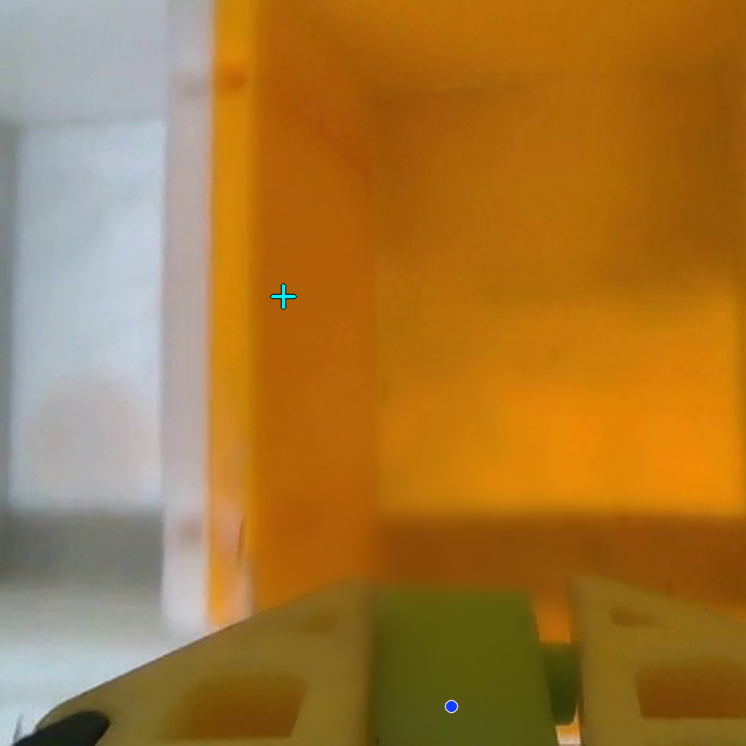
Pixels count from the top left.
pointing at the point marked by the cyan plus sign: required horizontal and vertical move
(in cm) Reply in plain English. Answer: Go 3.7 centimetres left and 0.6 centimetres up.
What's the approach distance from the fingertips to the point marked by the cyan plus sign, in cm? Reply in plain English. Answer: 8.2 centimetres ahead.
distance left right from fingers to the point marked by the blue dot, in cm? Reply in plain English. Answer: 0.2 centimetres left, approximately.
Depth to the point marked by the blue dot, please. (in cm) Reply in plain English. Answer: Approximately 6.5 centimetres.
